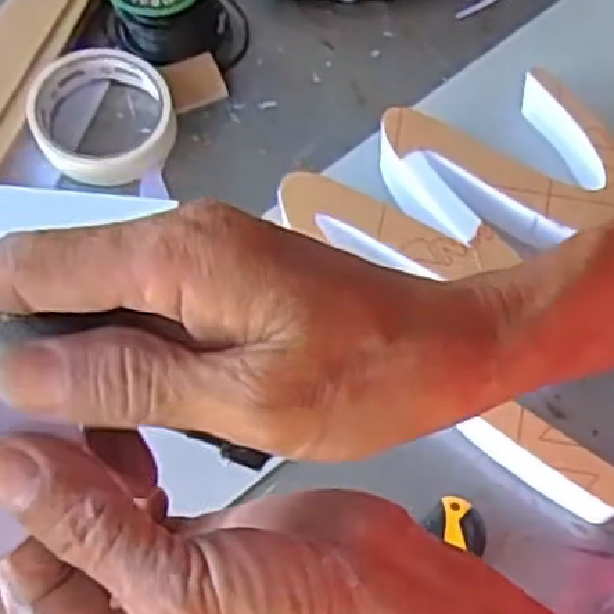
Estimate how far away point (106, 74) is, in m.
0.604
